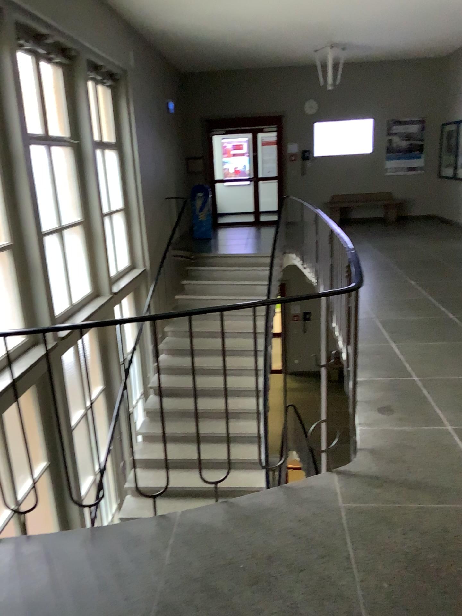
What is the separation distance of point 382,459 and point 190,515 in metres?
1.02

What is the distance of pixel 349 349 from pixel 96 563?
2.08m

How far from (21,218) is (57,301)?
0.84m

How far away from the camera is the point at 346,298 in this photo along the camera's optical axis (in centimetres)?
345

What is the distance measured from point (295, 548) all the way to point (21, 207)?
3476mm

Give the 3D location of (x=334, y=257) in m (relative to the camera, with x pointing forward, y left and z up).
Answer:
(4.26, -0.87, 0.37)

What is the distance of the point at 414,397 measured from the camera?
325 cm

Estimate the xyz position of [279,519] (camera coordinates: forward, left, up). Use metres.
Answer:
(2.18, -0.21, -0.93)

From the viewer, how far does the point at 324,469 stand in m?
2.51

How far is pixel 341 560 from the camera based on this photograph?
1.94m

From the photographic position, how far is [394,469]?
2.49 m

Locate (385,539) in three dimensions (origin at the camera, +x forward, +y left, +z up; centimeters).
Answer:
(204, -62, -95)

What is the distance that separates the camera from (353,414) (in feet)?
10.0

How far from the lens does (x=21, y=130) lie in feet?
13.5

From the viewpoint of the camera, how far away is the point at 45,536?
2.13 metres

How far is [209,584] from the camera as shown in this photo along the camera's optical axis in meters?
1.86
